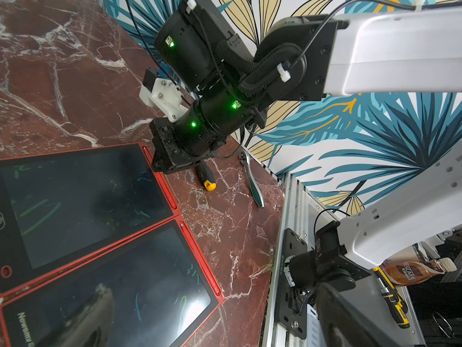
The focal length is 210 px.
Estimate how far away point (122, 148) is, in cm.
35.2
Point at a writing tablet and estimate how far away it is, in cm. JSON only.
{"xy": [54, 207], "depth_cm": 25.4}
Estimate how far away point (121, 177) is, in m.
0.324
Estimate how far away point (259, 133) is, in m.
0.628
